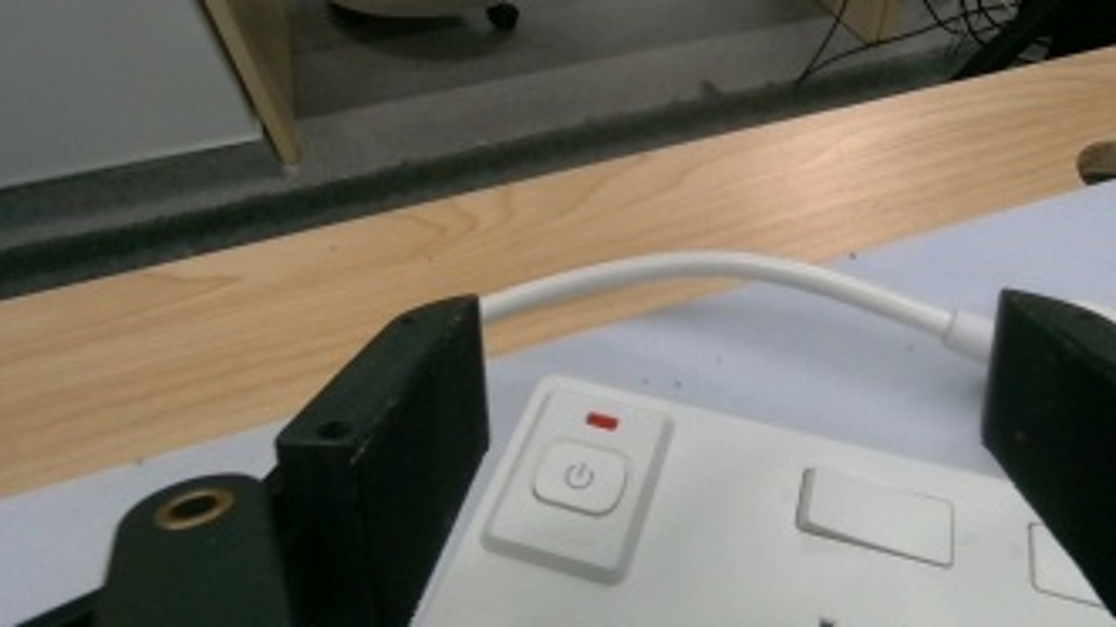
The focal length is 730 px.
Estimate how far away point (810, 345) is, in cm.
20.6
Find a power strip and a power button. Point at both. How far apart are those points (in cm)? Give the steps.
Power strip: pixel (709, 557), depth: about 13.9 cm
Power button: pixel (581, 476), depth: about 14.7 cm
Offset across the image: about 2.9 cm
Depth offset = 14.7 - 13.9 = 0.8 cm
Distance = sqrt(offset across the image^2 + depth offset^2) = sqrt(2.9^2 + 0.8^2) = 3.0 cm
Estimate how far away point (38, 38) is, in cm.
101.6
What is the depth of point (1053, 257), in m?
0.228
